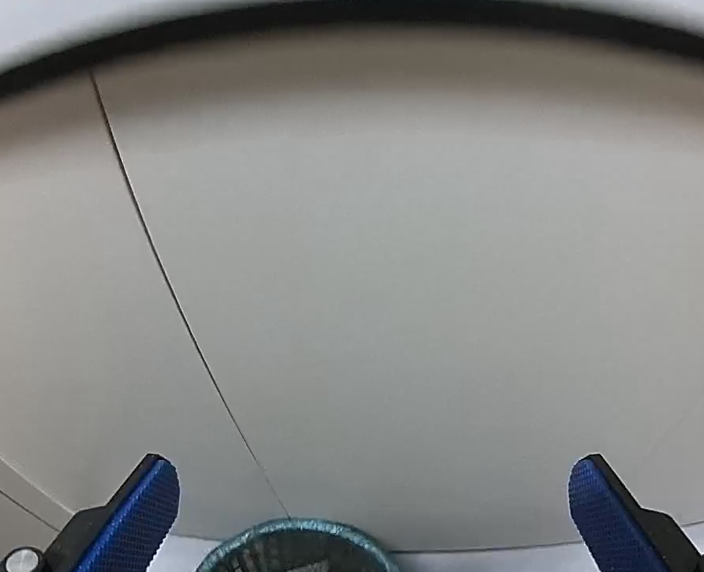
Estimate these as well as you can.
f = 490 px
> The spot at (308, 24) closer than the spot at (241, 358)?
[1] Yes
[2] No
1
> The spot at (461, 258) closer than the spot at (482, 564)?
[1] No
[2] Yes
2
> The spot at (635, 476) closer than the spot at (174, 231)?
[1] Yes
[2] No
2
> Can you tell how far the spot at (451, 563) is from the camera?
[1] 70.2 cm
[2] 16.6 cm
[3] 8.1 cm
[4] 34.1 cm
1
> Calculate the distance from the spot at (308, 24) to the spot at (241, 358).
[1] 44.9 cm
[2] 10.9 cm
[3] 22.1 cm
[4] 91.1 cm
3
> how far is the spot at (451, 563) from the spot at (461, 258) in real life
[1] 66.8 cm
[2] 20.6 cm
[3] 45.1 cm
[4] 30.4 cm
1
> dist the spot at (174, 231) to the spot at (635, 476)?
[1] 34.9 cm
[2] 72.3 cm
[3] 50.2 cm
3
